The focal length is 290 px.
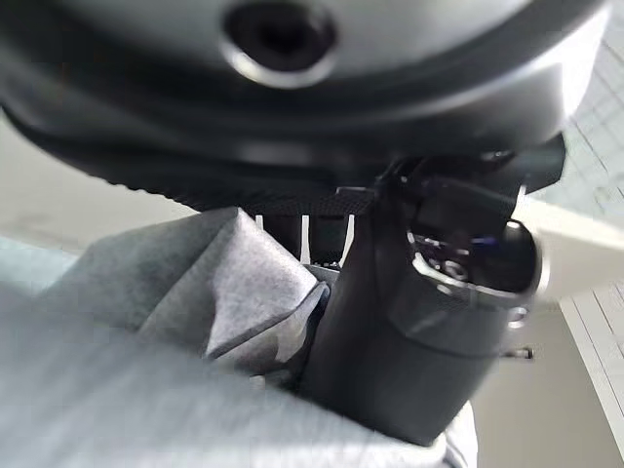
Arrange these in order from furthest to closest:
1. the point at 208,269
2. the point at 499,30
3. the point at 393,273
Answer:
1. the point at 208,269
2. the point at 393,273
3. the point at 499,30

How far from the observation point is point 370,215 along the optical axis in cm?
7.2

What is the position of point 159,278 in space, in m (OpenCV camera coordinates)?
(-0.057, 0.011, 0.101)

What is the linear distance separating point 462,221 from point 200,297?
0.081 metres

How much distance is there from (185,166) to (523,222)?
7.4 cm

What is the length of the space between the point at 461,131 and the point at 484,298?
31mm

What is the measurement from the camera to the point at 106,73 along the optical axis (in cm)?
4.6

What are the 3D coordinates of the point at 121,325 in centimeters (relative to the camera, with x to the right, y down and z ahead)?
(-6.3, 2.5, 9.1)

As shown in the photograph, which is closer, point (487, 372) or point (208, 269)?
point (487, 372)

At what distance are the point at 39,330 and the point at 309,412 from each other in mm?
60

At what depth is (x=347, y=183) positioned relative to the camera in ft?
0.212

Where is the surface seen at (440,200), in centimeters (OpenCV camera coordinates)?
(2.5, -1.0, 6.4)

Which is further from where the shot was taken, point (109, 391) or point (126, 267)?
point (126, 267)

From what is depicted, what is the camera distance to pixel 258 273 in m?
0.101

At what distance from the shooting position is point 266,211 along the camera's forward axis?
0.275 ft

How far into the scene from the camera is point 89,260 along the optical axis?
0.101 meters

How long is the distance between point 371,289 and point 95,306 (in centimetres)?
8.7

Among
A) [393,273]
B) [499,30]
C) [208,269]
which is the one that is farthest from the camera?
[208,269]

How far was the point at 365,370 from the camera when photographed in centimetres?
7.0

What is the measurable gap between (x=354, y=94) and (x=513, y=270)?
4.8 cm

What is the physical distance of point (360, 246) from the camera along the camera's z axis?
73 millimetres

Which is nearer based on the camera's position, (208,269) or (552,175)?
(552,175)

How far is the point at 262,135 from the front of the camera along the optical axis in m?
0.053
